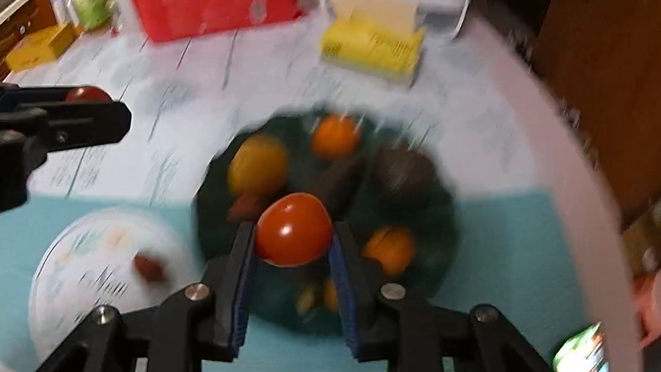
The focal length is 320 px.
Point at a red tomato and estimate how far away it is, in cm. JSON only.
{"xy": [296, 228], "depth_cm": 10.5}
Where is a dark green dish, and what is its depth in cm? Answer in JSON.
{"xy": [431, 221], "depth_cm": 25.9}
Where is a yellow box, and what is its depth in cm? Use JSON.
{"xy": [48, 43], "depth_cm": 50.4}
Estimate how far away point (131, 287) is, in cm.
24.4
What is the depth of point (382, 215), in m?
0.277
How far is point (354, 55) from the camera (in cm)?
40.5
